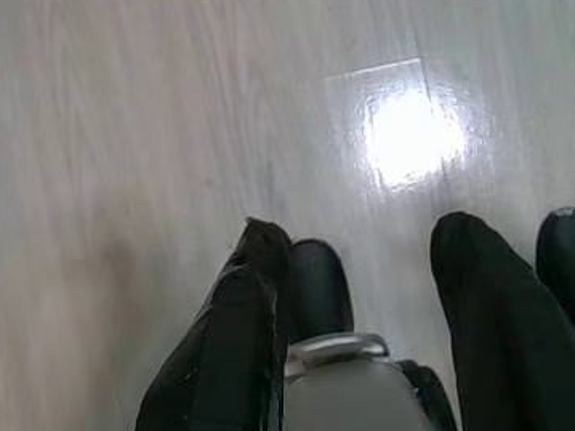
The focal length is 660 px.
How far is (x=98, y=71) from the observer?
0.645m

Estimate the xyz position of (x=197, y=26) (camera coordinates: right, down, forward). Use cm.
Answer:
(-9.0, -18.9, 63.9)

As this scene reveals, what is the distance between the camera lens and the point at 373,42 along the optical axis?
0.635 metres

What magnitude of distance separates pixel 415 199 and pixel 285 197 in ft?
0.427

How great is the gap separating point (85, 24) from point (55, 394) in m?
0.373

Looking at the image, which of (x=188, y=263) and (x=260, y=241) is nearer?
(x=260, y=241)

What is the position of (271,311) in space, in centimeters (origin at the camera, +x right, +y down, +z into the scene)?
(-0.2, 1.2, 8.3)

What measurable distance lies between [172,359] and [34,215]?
628 mm

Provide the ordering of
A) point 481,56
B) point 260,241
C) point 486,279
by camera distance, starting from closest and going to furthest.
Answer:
1. point 486,279
2. point 260,241
3. point 481,56

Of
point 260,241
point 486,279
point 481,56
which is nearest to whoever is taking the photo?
point 486,279

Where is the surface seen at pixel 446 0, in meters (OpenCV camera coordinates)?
(0.157, -0.213, 0.632)

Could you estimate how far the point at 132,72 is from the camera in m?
0.644

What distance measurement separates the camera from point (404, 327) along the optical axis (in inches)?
26.01

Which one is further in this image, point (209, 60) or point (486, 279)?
point (209, 60)

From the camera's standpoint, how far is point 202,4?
0.637 metres

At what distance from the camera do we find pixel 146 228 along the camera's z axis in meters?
0.654

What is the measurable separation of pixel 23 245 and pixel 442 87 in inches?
17.71

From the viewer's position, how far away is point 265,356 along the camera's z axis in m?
0.074

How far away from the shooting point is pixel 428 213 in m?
0.651

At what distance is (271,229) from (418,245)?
55.9 cm

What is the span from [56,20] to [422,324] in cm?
47.9

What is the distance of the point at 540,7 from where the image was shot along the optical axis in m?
0.631

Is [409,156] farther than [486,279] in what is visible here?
Yes
